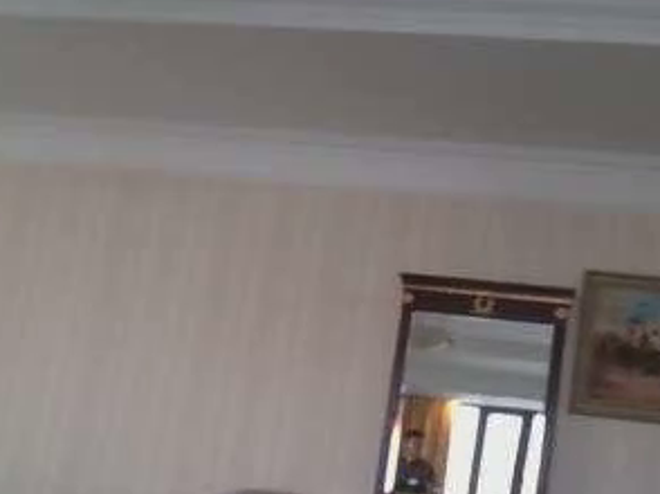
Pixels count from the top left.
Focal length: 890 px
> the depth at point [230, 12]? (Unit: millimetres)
3227 mm.
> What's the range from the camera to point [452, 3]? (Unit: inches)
118.1 in.
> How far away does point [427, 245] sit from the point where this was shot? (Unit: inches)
151.6 in.
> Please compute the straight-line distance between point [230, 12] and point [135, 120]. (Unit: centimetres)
121.8 cm.
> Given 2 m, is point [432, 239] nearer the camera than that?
No.
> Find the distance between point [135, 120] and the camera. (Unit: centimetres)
429.1 cm.
